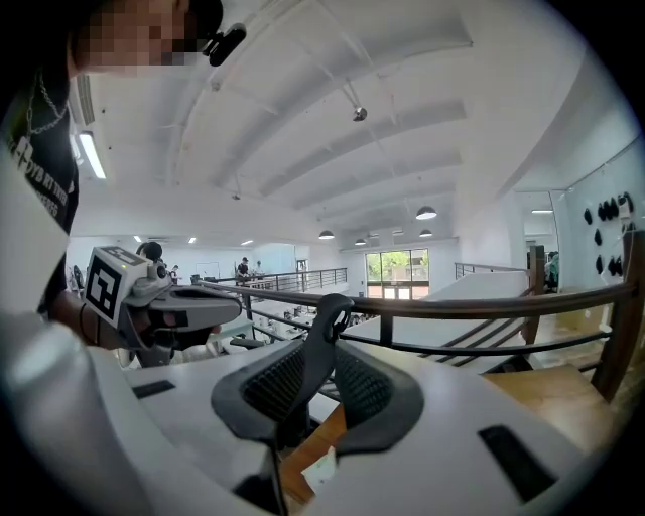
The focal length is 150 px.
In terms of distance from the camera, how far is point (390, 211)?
210.92 inches

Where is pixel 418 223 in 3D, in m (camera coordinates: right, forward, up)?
(3.868, 5.445, 1.581)

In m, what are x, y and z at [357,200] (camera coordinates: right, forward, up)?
(1.211, 5.043, 2.188)

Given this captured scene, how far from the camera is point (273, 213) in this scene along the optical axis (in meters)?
5.063

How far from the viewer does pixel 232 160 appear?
2.689 m

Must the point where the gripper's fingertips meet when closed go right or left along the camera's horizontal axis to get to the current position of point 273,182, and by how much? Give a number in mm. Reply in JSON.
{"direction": "left", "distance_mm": 1429}

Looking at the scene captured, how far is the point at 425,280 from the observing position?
543.4 cm

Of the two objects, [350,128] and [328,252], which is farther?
[328,252]

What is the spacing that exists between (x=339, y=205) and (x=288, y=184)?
2.016 meters

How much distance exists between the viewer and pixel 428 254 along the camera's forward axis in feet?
17.554

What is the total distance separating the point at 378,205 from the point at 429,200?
1.854m

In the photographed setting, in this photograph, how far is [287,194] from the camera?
4658 mm

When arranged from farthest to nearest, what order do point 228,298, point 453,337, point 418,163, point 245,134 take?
1. point 418,163
2. point 245,134
3. point 453,337
4. point 228,298

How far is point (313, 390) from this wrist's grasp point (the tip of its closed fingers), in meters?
0.507

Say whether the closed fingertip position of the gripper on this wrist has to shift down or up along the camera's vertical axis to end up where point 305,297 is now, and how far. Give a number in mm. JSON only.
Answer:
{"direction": "down", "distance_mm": 179}

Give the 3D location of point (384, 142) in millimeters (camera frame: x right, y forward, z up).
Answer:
(1288, 2566, 2503)

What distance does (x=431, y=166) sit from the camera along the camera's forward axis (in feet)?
9.739

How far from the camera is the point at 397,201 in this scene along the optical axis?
14.938 ft

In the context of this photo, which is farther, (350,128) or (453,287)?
(350,128)

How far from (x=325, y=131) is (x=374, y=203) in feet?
10.497

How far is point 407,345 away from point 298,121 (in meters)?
3.282

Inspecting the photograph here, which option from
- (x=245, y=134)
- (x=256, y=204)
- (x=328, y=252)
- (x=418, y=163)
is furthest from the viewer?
(x=328, y=252)

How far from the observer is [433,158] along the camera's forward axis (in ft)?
9.261

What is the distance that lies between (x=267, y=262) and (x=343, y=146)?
4439mm

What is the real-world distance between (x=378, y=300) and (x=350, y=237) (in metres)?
6.033

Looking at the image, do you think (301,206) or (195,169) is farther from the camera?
(301,206)

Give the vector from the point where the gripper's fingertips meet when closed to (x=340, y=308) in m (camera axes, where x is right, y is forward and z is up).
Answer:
(0.073, 0.457, -0.124)
